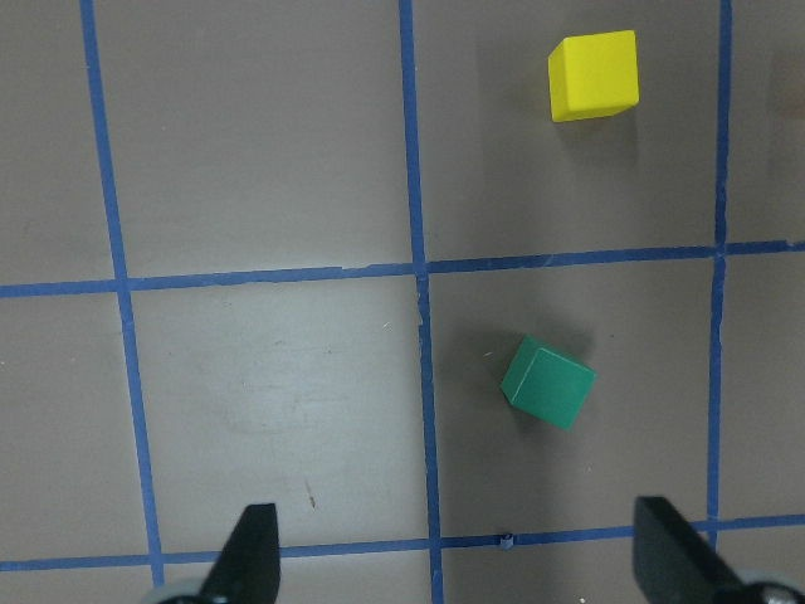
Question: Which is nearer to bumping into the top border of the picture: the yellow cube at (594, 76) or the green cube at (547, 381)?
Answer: the yellow cube

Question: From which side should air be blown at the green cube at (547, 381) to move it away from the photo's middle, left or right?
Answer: left

